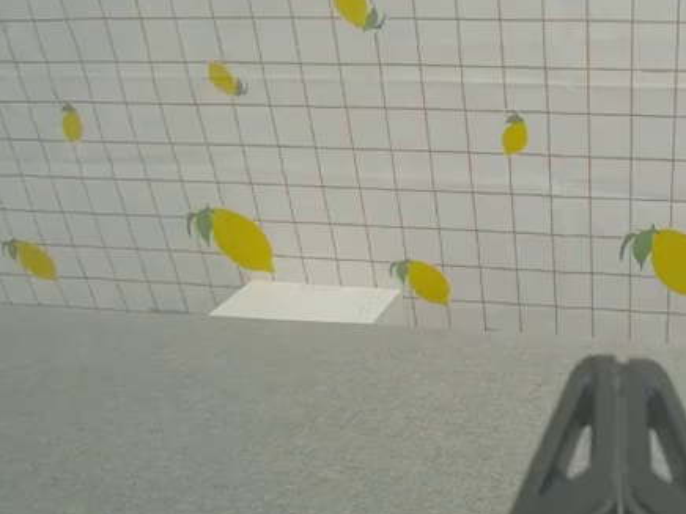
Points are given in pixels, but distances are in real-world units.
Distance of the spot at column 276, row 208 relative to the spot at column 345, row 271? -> 119 mm.
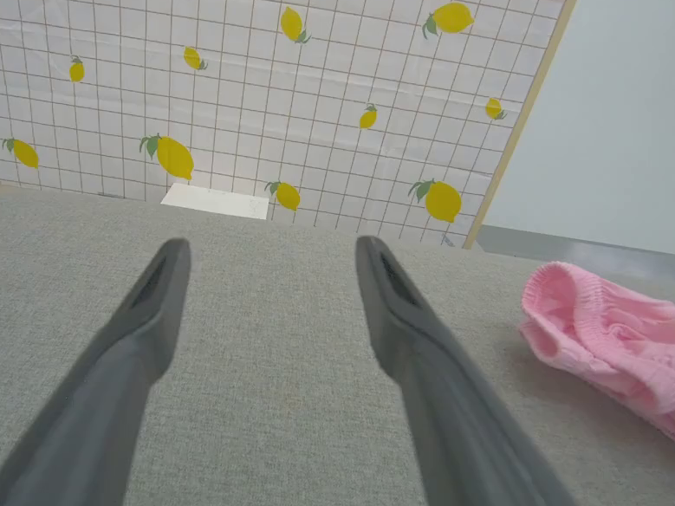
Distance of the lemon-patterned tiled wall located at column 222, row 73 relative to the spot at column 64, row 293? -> 635 mm.
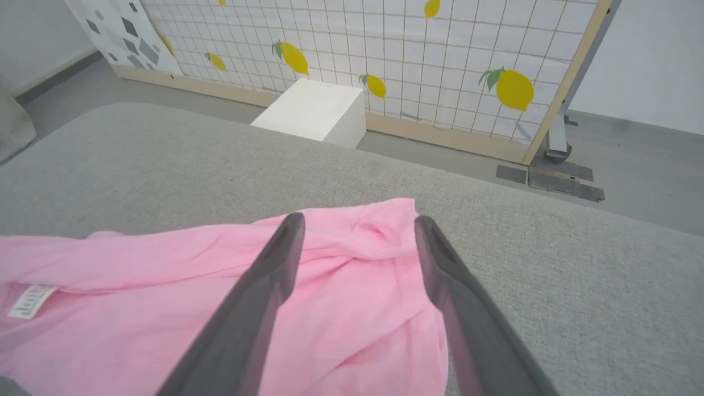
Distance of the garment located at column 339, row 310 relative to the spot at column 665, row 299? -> 220 mm.
